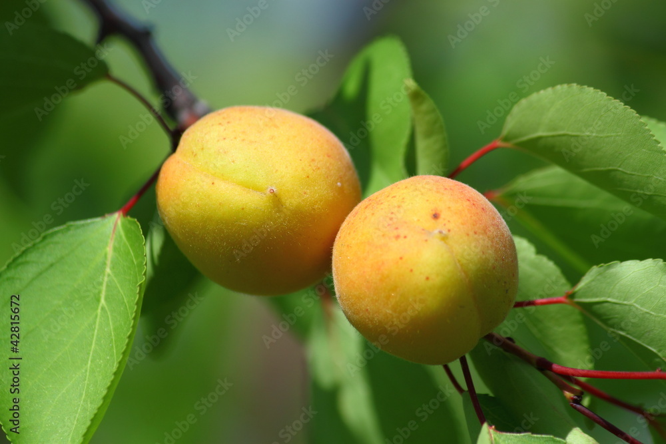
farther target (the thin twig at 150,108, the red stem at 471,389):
the thin twig
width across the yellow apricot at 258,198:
4.3 cm
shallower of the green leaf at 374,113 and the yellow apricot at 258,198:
the yellow apricot
